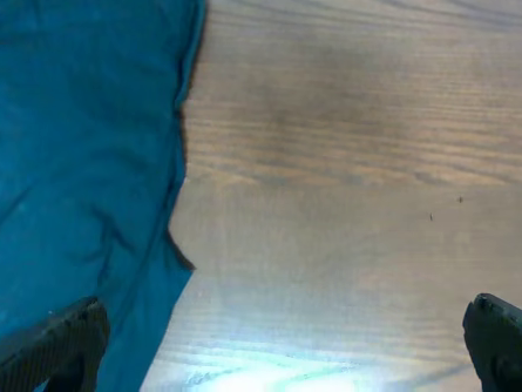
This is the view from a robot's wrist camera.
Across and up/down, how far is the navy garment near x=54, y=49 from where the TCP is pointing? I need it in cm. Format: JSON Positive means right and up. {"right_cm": -22.2, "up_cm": 2.6}
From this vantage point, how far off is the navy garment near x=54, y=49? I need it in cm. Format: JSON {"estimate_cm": 35.8}
